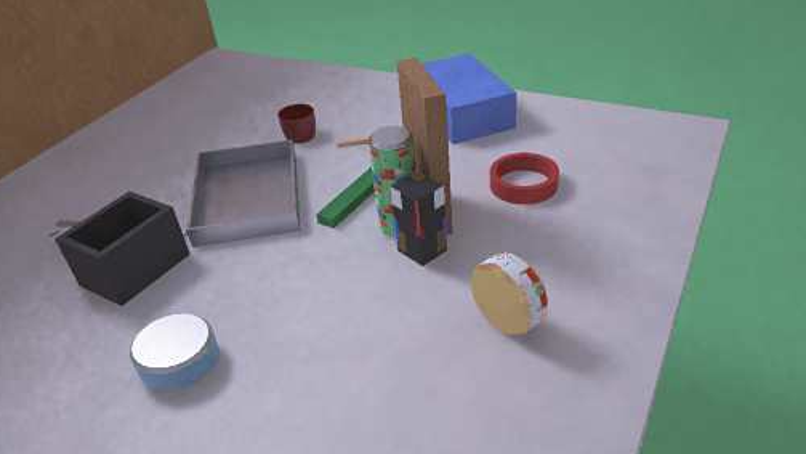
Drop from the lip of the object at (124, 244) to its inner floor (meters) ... 0.064 meters
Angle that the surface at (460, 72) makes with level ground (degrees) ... 0 deg
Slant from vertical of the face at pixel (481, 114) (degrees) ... 0 deg
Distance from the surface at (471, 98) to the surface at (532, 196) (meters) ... 0.212 meters
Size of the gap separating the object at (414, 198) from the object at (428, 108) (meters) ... 0.006 meters
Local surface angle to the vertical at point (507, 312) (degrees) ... 0 deg
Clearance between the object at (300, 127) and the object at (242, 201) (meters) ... 0.030 meters
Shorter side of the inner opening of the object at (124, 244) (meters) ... 0.061 meters
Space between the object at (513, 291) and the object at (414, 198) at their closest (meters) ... 0.096 meters
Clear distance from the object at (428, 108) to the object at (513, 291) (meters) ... 0.130 meters
